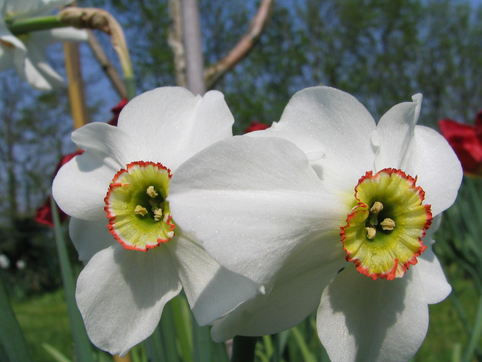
How far off is the white petal at x=253, y=204 from whoever took this picture?
11.1 centimeters
What's the white daffodil flower at x=143, y=218's width?
6.0 centimeters
Straight-line distance, the white petal at x=253, y=204 to the orange frilled rim of corona at x=386, y=224?
3.4 centimeters
The orange frilled rim of corona at x=386, y=224 width?
1.8 centimeters
In the real world, how wide is the white petal at x=253, y=204?
2.9 centimeters
